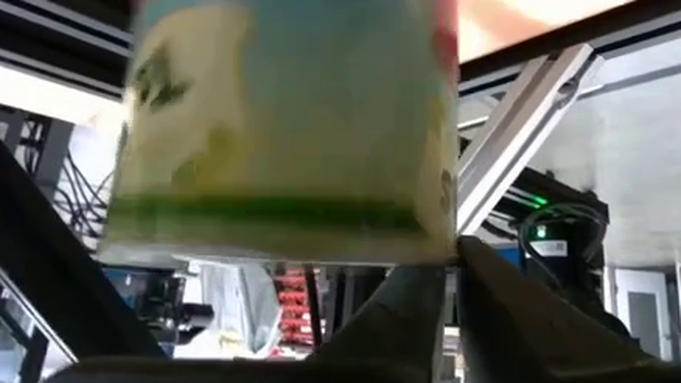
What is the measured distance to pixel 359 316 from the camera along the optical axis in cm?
7.1

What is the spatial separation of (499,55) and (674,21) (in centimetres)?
7.2

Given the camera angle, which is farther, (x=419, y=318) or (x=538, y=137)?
(x=538, y=137)

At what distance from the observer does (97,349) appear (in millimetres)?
167

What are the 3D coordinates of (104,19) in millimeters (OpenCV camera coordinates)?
(-84, -62, 188)

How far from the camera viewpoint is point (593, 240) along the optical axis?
415mm

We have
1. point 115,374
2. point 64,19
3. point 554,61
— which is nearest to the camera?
point 115,374

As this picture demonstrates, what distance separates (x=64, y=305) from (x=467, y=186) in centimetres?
16.3

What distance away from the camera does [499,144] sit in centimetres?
22.5

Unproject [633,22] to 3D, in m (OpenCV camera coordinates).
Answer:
(0.113, -0.065, 0.179)

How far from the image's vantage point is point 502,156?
0.225 meters

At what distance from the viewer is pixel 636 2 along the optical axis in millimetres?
177

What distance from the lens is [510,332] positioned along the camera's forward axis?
0.218 feet

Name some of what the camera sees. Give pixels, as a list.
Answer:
- can [286, 67]

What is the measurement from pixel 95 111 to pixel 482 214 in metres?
0.197

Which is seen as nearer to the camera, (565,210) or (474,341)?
(474,341)

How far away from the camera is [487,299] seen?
77 mm

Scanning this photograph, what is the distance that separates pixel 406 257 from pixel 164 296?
1.559m
